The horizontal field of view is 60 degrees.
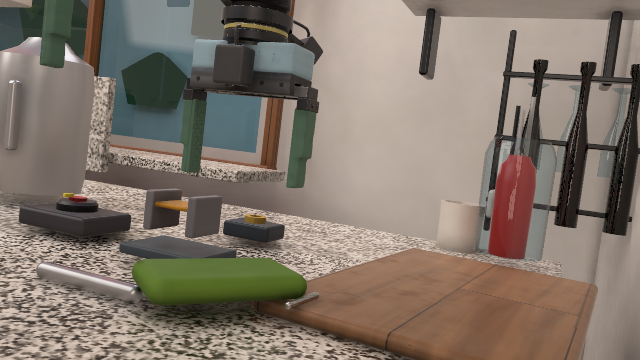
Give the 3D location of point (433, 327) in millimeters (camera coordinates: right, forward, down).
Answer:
(108, 526, 140)

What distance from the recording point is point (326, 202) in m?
2.145

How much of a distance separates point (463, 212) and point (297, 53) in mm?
672

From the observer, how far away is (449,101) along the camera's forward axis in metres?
1.960

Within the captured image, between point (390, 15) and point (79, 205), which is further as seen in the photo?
point (390, 15)

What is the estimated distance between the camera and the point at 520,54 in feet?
6.129

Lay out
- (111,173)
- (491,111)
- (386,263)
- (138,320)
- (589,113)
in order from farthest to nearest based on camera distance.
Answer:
(111,173)
(491,111)
(589,113)
(386,263)
(138,320)

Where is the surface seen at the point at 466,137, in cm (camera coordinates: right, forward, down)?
(51.2, 193.9, -14.9)

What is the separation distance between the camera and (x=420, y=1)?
144.8cm

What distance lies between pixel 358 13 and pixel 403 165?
598 mm

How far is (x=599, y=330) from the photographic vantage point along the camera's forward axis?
4.893 ft

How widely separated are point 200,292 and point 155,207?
22.6cm

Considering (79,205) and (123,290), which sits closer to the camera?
(123,290)

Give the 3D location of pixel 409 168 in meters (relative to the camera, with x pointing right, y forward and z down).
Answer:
(0.326, 2.018, -0.042)

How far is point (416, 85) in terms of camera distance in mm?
2005

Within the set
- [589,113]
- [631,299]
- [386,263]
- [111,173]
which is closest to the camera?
[386,263]

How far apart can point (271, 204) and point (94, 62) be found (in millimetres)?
976

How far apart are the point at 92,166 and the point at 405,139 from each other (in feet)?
3.519

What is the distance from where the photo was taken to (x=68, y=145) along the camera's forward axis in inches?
42.41

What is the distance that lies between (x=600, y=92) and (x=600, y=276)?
58.5cm

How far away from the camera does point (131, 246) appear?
688mm

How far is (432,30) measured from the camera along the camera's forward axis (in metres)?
1.496

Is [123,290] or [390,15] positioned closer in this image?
[123,290]
